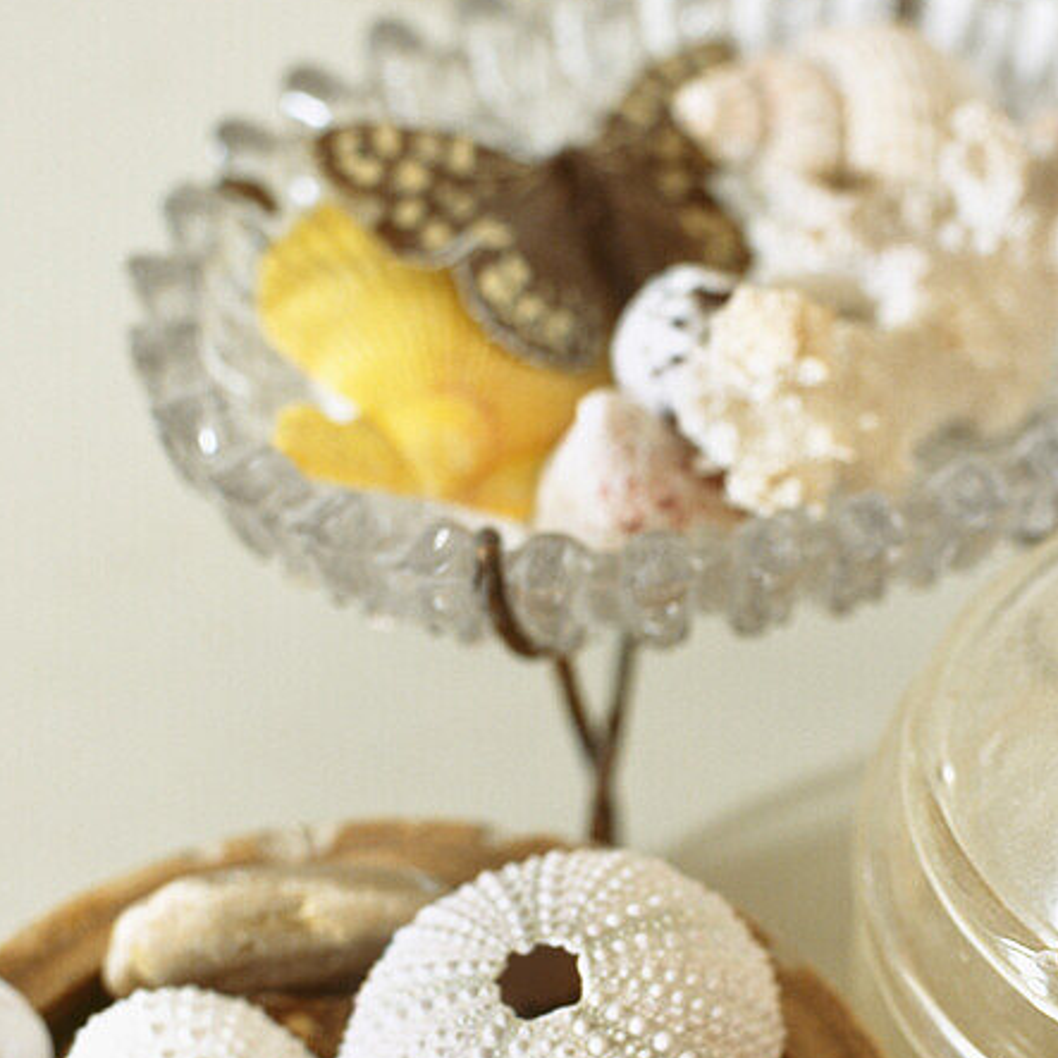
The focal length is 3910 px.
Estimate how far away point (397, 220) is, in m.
0.575
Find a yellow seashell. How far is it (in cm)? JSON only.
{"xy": [404, 371], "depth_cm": 55.6}
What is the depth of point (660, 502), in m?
0.532
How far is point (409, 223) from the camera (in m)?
0.575
